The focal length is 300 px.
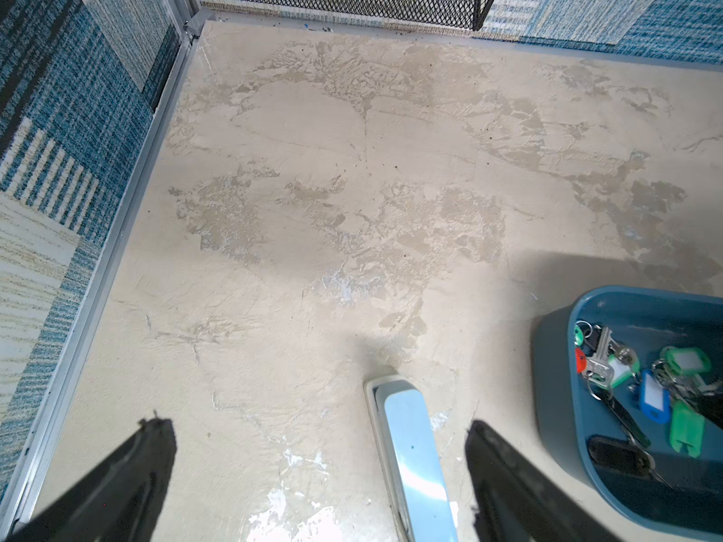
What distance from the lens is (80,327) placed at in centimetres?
29.5

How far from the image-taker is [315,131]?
0.38 metres

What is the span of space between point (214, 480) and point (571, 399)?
30.7cm

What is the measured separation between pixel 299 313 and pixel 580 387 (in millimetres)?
282

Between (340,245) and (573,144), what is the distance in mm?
314

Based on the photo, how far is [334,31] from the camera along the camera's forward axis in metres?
0.43

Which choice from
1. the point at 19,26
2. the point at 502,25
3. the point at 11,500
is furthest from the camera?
the point at 502,25

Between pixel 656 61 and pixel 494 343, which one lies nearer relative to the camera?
pixel 494 343

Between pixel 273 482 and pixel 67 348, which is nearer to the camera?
pixel 273 482

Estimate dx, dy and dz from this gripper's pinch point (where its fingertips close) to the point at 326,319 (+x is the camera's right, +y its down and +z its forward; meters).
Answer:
(-0.026, -0.001, 0.221)

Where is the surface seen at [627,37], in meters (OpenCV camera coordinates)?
(0.353, -0.295, 0.456)

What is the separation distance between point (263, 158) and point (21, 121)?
228 millimetres

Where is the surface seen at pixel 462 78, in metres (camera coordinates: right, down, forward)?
(0.132, -0.243, 0.425)

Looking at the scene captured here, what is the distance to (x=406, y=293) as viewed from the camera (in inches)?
13.17

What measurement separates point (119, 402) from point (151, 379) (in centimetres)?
3.4

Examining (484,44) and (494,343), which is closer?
(494,343)

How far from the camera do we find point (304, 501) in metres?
0.27

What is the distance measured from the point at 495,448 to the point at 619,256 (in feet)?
1.23

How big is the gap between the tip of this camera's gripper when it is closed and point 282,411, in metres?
0.22

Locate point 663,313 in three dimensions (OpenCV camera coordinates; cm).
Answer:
(27.7, 3.6, 32.7)

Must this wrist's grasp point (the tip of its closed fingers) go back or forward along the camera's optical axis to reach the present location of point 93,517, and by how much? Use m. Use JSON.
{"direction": "back", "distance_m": 0.041}

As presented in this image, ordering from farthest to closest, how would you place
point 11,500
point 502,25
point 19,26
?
point 502,25
point 11,500
point 19,26

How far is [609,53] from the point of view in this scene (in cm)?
45.9

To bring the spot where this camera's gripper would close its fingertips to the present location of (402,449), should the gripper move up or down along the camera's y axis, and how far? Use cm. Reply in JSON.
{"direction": "down", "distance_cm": 7.7}

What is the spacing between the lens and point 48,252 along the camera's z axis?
276mm

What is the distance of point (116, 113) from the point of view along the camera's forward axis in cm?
34.1

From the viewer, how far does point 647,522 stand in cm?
24.1
